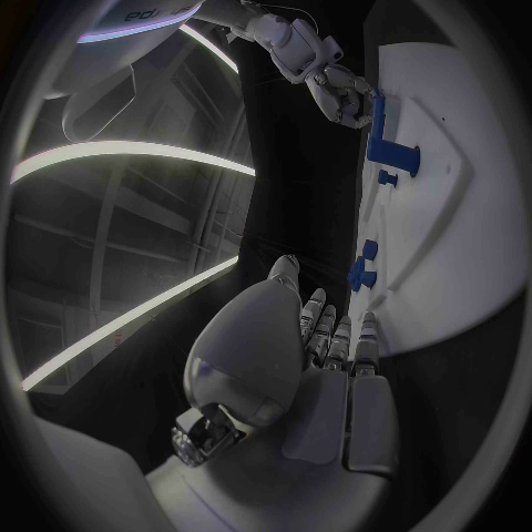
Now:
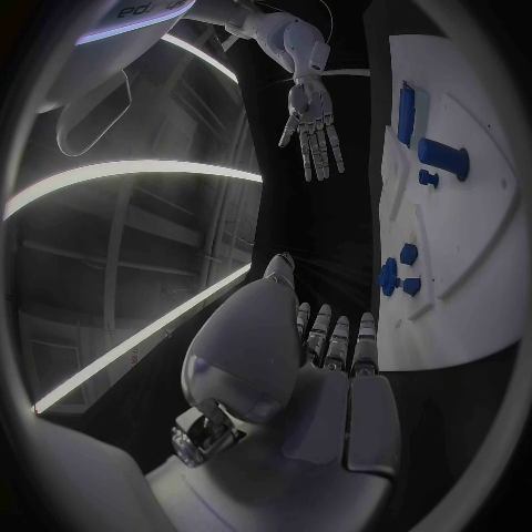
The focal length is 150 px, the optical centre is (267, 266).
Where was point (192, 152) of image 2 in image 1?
[188, 138]
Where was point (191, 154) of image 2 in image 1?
[186, 141]
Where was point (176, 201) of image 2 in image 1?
[169, 186]
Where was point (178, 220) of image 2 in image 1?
[170, 205]
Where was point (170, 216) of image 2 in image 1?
[161, 201]
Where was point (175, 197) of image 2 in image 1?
[168, 182]
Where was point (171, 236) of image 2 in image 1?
[161, 221]
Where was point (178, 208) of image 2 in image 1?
[170, 194]
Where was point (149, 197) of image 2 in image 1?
[141, 180]
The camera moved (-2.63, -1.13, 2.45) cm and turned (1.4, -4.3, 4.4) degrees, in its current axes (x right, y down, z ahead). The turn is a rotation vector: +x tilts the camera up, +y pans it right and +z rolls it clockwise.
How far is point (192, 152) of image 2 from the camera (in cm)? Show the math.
Match in image 1: (188, 138)
Lens distortion: too large to triangulate
Depth ≈ 205.8 cm
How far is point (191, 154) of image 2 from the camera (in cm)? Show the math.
Match in image 1: (186, 141)
Lens distortion: too large to triangulate
Depth ≈ 204.9 cm
